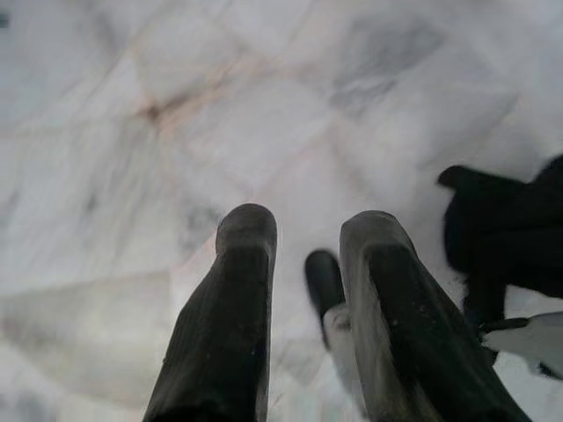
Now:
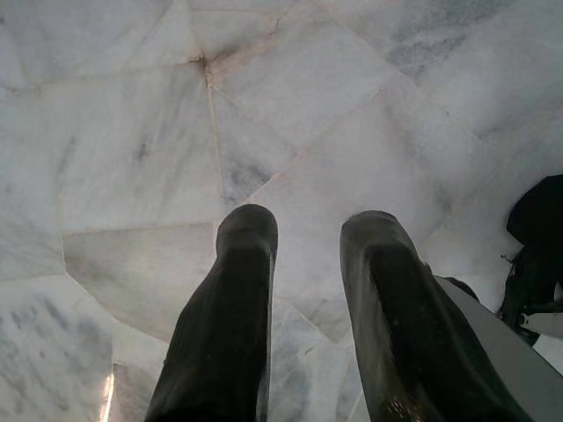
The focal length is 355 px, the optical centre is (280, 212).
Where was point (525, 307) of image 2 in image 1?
[481, 326]
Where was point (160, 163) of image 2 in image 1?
[112, 214]
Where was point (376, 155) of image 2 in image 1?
[328, 191]
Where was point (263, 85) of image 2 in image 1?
[214, 132]
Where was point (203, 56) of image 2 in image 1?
[153, 107]
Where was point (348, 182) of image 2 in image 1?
[304, 219]
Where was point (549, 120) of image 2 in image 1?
[475, 151]
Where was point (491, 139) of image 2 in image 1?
[430, 170]
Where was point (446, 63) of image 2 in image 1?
[382, 105]
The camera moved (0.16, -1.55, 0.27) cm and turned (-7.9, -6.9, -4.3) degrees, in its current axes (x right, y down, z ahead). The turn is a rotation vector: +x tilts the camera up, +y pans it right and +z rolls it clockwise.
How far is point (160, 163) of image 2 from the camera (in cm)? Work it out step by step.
Same point in image 1: (112, 214)
Lens distortion: small
With the camera's turn undone = (112, 214) rotated by (7.9, 6.9, 4.3) degrees = (162, 155)
Shift in y = 155 - 163 = -8 px, too small to triangulate
Depth ≈ 67.7 cm
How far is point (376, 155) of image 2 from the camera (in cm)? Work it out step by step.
Same point in image 1: (328, 191)
Lens distortion: small
With the camera's turn undone = (328, 191) rotated by (7.9, 6.9, 4.3) degrees = (377, 146)
Shift in y = 146 - 155 = -9 px, too small to triangulate
Depth ≈ 61.8 cm
